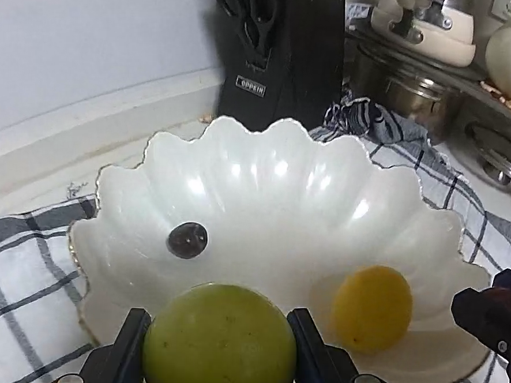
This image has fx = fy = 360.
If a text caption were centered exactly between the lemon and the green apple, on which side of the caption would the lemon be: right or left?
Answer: Right
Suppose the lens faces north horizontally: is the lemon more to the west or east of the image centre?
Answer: East
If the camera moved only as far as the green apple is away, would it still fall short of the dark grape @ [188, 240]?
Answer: Yes
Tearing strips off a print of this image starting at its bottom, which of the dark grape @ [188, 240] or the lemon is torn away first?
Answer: The lemon
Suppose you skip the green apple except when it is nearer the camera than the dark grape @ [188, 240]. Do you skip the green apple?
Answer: No
